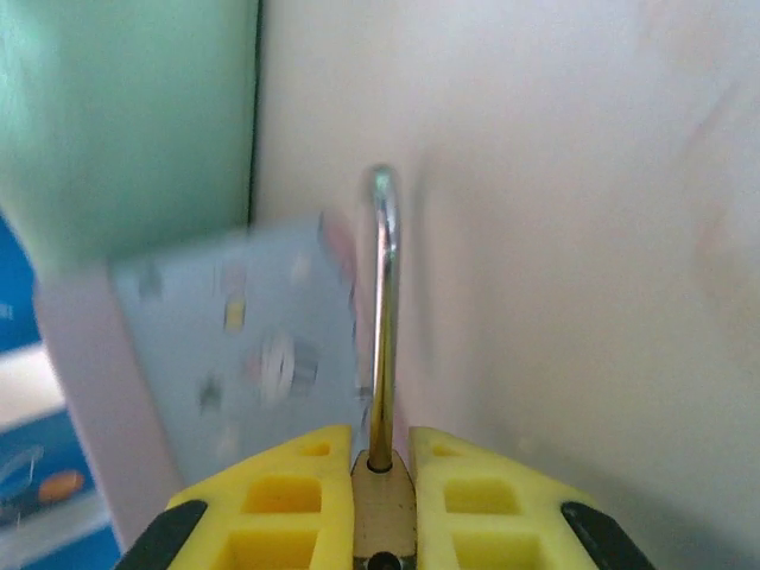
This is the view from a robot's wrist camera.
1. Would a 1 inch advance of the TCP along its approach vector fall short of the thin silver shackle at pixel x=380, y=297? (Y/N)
N
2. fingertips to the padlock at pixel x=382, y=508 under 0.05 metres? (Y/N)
Y
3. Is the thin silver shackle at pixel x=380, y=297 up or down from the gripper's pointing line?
up
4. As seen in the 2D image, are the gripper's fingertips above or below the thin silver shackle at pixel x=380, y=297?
below
